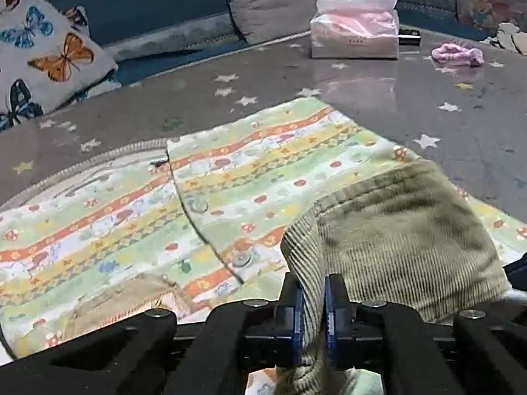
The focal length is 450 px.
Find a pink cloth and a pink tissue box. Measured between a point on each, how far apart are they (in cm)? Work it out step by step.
Pink cloth: at (459, 54), depth ≈ 57.3 cm
Pink tissue box: at (354, 36), depth ≈ 58.4 cm
Offset in the image plane ≈ 14.3 cm
Depth offset = 58.4 - 57.3 = 1.1 cm
Distance = sqrt(offset in the image plane^2 + depth offset^2) = sqrt(14.3^2 + 1.1^2) = 14.3 cm
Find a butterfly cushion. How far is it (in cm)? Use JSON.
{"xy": [19, 64], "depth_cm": 121.3}
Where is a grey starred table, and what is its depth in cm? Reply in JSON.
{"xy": [492, 136], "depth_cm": 39.9}
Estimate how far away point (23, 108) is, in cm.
118.1
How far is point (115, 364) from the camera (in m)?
0.07
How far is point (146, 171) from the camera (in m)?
0.37
